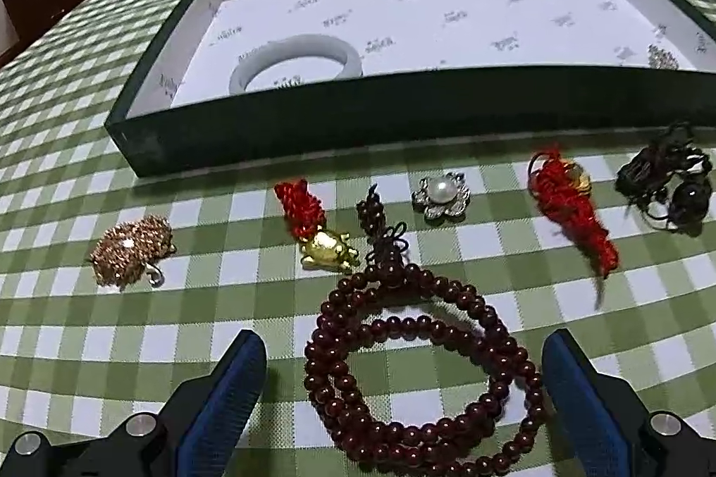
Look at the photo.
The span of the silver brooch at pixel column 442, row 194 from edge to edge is 22mm.
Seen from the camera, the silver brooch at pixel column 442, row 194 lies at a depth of 157mm.
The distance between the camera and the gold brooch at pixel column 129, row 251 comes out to 143mm.
